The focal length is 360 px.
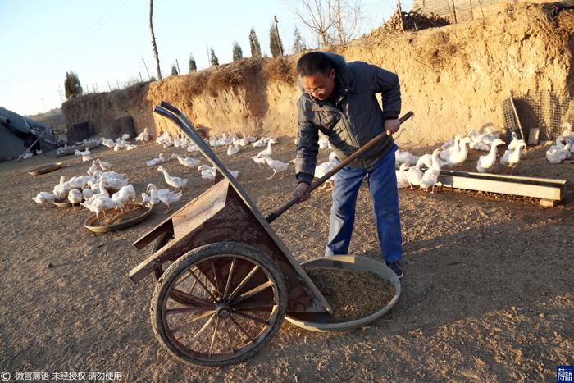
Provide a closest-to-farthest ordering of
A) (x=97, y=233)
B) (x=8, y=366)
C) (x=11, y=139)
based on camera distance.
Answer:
(x=8, y=366) → (x=97, y=233) → (x=11, y=139)

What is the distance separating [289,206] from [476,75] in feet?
24.5

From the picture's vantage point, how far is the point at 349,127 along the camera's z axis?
3.00 metres

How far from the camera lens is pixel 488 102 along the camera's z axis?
812cm

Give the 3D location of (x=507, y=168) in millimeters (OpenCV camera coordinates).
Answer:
(3818, -397, 6195)

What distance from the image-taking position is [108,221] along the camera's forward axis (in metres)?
6.22

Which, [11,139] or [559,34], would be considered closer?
[559,34]

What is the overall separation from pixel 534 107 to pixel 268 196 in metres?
5.74

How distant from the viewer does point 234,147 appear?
11.5 metres

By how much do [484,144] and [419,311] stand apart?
5.41 m

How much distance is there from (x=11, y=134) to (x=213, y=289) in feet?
72.5

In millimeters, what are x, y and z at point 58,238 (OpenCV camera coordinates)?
(-3823, 782, 6004)

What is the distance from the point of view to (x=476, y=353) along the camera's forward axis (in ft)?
8.14

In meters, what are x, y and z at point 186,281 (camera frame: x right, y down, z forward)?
(-1.11, 0.99, 3.95)

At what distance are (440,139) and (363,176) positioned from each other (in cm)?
648

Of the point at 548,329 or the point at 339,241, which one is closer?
the point at 548,329

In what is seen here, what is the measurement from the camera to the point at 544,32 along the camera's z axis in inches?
275

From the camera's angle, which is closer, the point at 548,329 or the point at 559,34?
the point at 548,329

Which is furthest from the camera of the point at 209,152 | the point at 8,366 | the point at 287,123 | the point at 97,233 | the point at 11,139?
the point at 11,139

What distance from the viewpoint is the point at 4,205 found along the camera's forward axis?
9086mm

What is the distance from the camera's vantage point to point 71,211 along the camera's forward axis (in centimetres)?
752

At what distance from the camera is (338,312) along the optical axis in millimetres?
2871

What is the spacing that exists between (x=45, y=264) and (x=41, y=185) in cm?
728
